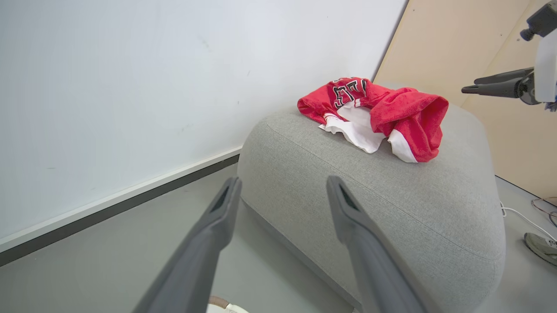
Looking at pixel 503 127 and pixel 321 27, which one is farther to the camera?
pixel 503 127

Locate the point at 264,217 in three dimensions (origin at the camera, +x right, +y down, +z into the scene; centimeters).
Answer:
(-3.5, 13.0, 53.9)

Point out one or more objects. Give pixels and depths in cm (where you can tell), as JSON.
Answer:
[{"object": "shoe", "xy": [541, 247]}, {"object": "beige panel", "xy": [457, 44], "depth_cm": 115.0}]

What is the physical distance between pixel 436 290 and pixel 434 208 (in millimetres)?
127

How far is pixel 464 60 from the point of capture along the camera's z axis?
3.789 ft

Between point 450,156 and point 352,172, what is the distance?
0.829ft

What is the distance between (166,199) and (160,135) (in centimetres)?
20.9

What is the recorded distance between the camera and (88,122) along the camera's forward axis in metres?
0.416

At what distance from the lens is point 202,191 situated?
71.0 centimetres

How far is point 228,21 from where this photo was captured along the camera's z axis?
528 millimetres

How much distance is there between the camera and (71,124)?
396 mm

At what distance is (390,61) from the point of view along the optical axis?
1.405m

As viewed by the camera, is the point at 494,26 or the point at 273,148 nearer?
the point at 273,148

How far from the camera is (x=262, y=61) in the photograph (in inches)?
27.00

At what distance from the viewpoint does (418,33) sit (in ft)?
4.100

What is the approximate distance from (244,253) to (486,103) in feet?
5.013

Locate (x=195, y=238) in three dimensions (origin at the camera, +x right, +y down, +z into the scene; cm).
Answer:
(-2.8, 2.4, 7.0)

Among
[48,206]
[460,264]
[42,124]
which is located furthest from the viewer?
[48,206]
